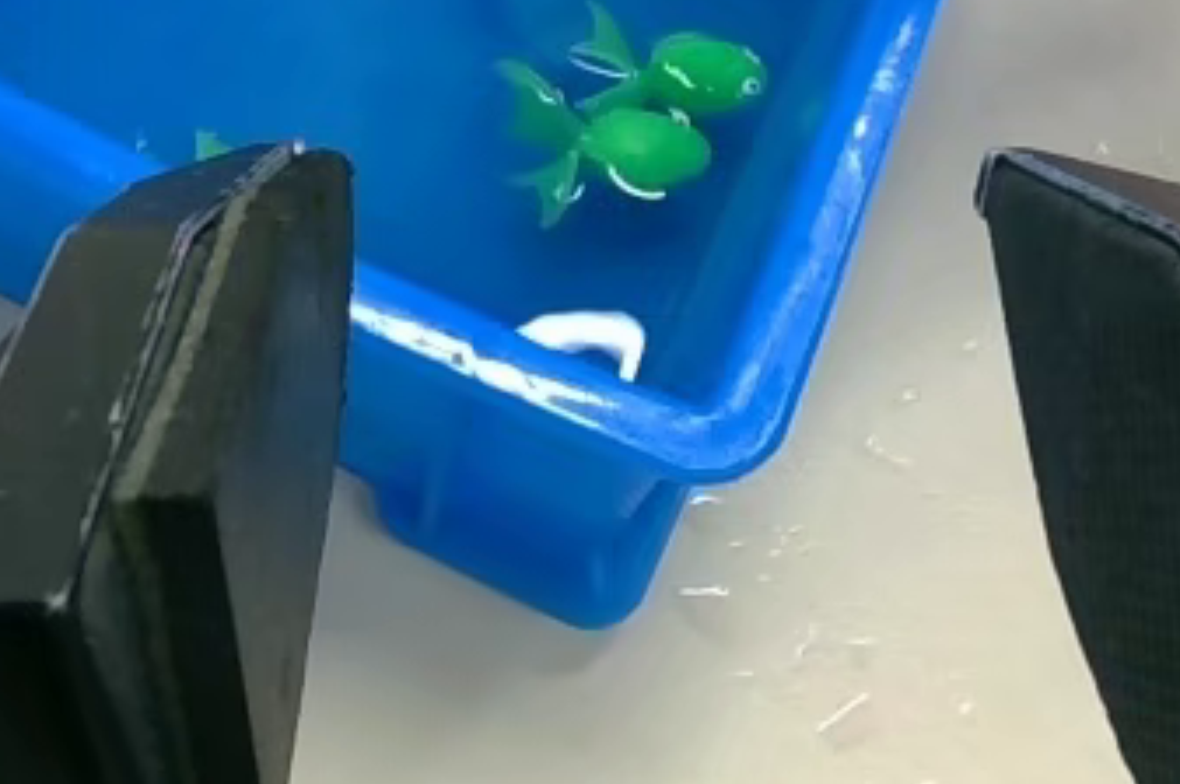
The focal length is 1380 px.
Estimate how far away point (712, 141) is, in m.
0.244
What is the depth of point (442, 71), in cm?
24.8
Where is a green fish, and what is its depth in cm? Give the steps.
Position in the image: (691, 75)
Edge pixels: (572, 58), (761, 65)
Span in pixels = √((761 − 572)² + (65 − 58)²) = 189 px
Actual span ≈ 3.4 cm
Depth = focal length × actual span / span in pixels = 1380 × 3.4 / 189 = 24.8 cm
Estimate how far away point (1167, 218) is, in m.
0.074
